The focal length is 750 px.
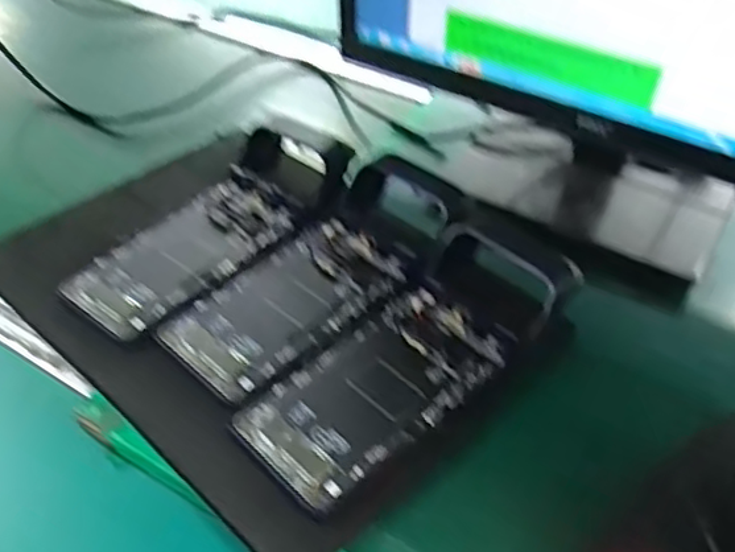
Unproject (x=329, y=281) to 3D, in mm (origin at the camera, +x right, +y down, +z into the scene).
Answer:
(-25, 4, 488)

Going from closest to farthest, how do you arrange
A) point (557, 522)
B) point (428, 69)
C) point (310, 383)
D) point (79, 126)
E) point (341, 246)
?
point (557, 522) < point (310, 383) < point (341, 246) < point (428, 69) < point (79, 126)

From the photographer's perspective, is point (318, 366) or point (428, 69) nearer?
point (318, 366)

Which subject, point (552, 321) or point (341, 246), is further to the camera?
point (341, 246)

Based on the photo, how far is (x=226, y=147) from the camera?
64.0cm

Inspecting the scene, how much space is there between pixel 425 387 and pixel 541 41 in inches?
10.26

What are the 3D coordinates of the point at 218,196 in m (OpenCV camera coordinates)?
(-0.109, -0.059, 0.545)

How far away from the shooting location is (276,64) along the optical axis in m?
0.765

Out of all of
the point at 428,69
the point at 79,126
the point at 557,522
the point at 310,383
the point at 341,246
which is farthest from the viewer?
the point at 79,126

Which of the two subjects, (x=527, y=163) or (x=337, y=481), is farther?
(x=527, y=163)

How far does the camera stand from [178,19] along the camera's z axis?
854 millimetres

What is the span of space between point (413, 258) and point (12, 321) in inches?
11.47

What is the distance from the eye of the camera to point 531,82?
0.554 meters

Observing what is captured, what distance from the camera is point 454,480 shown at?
0.400m

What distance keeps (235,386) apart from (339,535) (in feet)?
0.338

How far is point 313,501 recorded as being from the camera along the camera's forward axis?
1.237 feet

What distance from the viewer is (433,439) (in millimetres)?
412

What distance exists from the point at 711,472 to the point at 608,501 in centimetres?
5.5

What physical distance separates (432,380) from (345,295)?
3.32 inches

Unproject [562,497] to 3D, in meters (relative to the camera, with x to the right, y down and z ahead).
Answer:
(0.097, 0.111, 0.383)

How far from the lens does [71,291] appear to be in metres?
0.475

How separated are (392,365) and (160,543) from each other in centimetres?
32.6

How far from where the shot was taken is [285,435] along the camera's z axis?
0.401 metres
